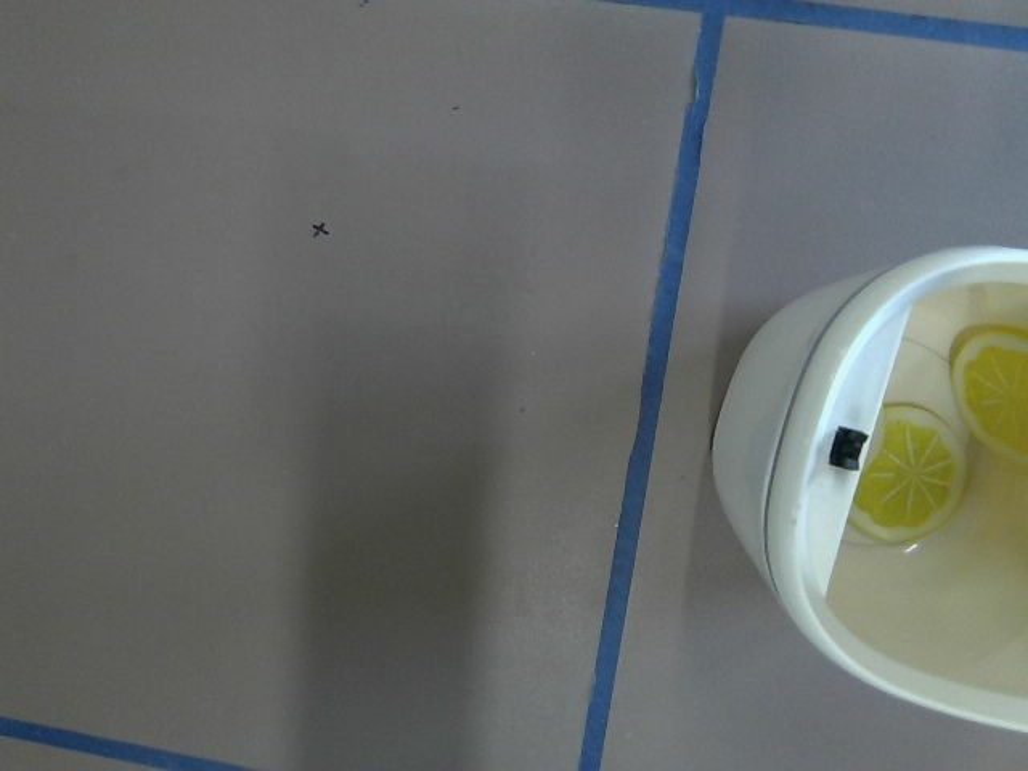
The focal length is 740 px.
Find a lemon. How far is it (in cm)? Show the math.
Location: (916, 469)
Endpoints: (894, 542), (931, 414)
Span in the image = √((931 - 894)² + (542 - 414)²) = 133 px
Actual span ≈ 6.0 cm
Distance from the camera = focal length · actual span / span in the image = 740 · 6.0 / 133 = 33.4 cm
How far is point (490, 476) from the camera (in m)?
0.356
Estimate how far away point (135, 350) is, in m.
0.365
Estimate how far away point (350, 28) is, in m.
0.347
